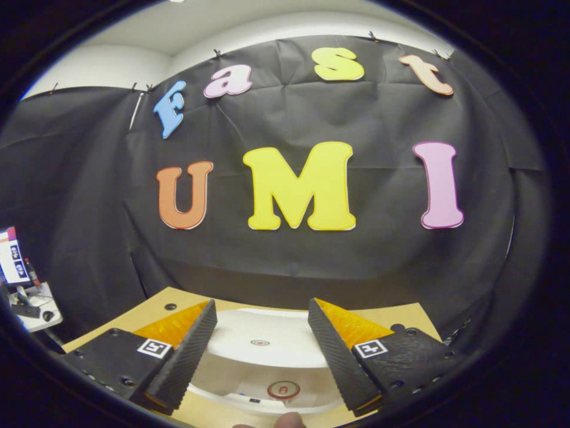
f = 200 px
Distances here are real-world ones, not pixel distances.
the spot at pixel (228, 291) → the spot at pixel (143, 128) length ... 110 cm
distant one of the spot at pixel (326, 209), the spot at pixel (143, 128) ... the spot at pixel (143, 128)
farther from viewpoint the spot at pixel (233, 296) vs the spot at pixel (408, 145) ... the spot at pixel (233, 296)
the spot at pixel (228, 291) distance from lens ... 71 cm
the spot at pixel (236, 273) depth value ... 69 cm
the spot at pixel (300, 227) camera depth ... 62 cm
Euclidean distance the spot at pixel (408, 145) to the spot at pixel (236, 273) ... 81 cm
